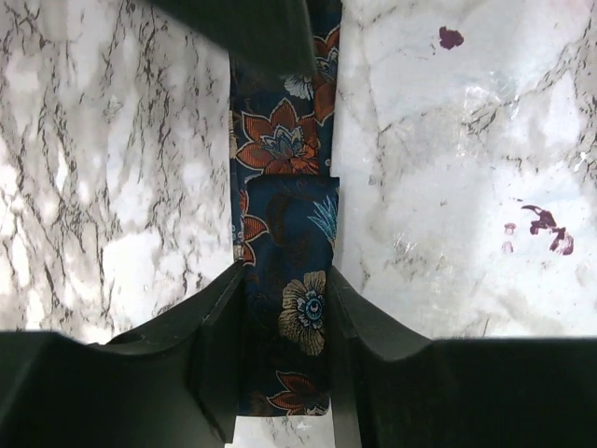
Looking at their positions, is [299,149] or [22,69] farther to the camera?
[22,69]

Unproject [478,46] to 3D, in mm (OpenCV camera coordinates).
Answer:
(67, -69, 137)

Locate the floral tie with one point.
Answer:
[280,140]

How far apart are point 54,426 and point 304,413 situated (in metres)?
0.108

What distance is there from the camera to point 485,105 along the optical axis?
0.139 meters

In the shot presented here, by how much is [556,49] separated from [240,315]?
0.149 m

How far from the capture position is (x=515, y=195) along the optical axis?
5.54 inches

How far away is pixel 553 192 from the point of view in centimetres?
13.9

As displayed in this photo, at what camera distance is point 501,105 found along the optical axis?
0.138m

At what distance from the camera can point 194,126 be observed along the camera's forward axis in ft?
0.505

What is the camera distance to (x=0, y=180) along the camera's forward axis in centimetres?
16.8

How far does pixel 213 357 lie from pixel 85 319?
0.117 meters

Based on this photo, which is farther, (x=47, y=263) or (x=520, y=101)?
(x=47, y=263)

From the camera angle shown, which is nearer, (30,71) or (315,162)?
(315,162)

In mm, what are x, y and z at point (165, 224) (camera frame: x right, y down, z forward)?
(-60, -2, 160)

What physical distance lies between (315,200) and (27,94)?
0.141 m

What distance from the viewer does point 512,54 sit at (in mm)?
136

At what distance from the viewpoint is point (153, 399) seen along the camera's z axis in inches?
2.28
